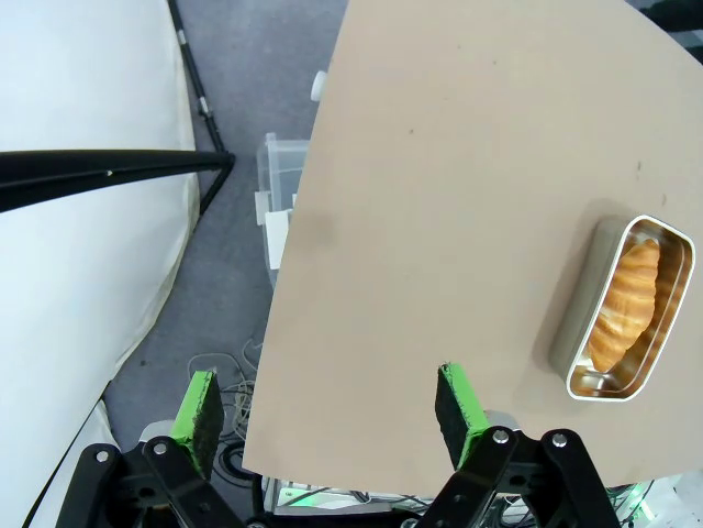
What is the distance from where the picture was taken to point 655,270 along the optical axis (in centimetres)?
31.3

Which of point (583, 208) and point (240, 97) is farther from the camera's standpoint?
point (240, 97)

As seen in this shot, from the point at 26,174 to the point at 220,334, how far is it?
1.03 meters

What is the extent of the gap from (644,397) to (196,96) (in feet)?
3.99

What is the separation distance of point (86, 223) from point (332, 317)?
0.52m

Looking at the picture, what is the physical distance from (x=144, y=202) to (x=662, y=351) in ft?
3.21

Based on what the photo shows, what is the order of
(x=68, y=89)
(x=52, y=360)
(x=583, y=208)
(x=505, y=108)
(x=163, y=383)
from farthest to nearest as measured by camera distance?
(x=163, y=383) → (x=52, y=360) → (x=68, y=89) → (x=583, y=208) → (x=505, y=108)

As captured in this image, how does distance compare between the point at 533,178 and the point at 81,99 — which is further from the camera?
the point at 81,99

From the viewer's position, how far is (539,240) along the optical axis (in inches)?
13.30

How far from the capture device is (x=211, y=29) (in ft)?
3.13

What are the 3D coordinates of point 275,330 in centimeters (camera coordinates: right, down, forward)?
(-6.1, 5.2, 35.2)

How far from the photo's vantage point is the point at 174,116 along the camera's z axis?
969mm

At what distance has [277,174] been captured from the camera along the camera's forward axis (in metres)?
0.98

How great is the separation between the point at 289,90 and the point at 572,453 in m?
1.11

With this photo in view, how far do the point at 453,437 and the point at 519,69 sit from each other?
1.026ft

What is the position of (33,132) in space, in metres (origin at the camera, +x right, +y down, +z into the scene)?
(-0.453, -0.204, 0.431)

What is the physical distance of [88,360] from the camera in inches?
32.67

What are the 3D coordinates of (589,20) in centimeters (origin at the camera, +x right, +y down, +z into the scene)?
(23.9, -24.4, 27.8)

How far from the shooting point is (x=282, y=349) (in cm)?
35.8

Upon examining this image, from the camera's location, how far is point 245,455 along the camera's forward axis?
39.7 centimetres

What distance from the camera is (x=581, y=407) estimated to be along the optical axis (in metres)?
0.40

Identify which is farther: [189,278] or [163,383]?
[163,383]

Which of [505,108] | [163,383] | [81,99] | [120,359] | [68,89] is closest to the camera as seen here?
[505,108]
